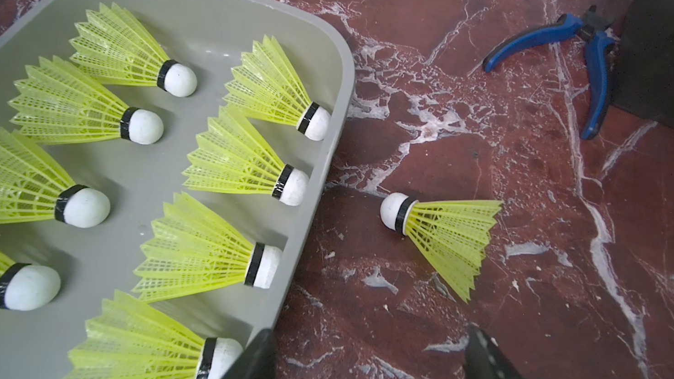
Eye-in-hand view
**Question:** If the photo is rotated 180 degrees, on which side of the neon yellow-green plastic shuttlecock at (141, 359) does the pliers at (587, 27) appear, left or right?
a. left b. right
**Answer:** a

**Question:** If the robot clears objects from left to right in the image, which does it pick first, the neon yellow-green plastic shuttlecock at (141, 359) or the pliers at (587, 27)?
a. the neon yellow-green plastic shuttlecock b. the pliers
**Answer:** a

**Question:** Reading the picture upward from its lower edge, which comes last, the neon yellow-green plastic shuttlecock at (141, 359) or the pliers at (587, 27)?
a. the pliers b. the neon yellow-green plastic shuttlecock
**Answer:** a

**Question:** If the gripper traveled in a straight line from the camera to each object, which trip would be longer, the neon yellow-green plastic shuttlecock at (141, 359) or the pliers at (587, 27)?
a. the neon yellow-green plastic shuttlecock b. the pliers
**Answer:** b

